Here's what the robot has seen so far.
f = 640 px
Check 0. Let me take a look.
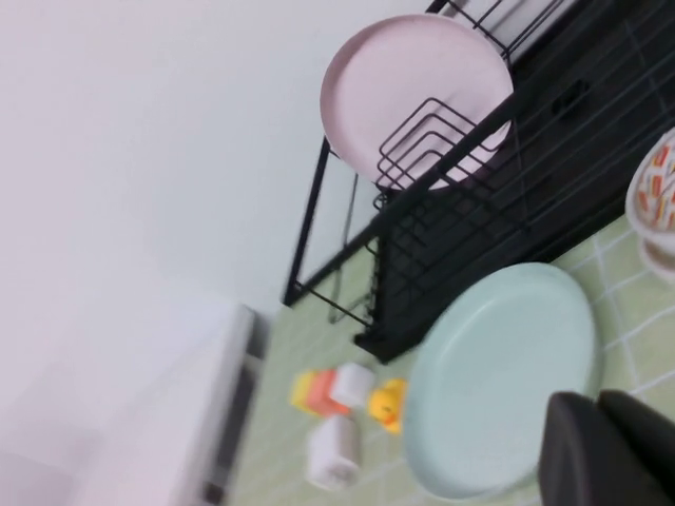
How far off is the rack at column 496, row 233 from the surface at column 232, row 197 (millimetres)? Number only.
454
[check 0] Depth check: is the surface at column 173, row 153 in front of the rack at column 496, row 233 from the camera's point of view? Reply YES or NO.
NO
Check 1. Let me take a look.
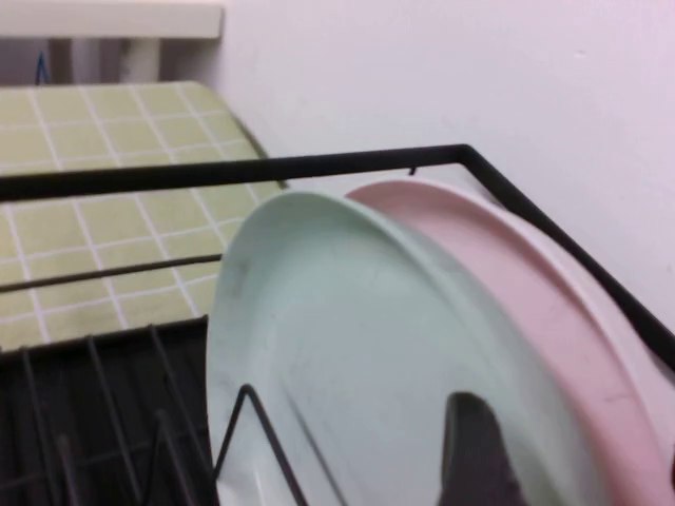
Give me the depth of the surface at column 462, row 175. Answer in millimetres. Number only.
375
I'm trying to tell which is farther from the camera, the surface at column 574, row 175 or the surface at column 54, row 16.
surface at column 54, row 16
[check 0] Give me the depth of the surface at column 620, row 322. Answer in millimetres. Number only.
417
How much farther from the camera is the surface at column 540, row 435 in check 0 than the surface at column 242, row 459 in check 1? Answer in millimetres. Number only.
168
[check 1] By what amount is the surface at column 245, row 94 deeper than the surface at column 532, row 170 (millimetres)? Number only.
277
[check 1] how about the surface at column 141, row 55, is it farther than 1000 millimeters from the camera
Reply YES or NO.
NO
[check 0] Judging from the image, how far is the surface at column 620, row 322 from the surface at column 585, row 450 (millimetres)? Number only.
355
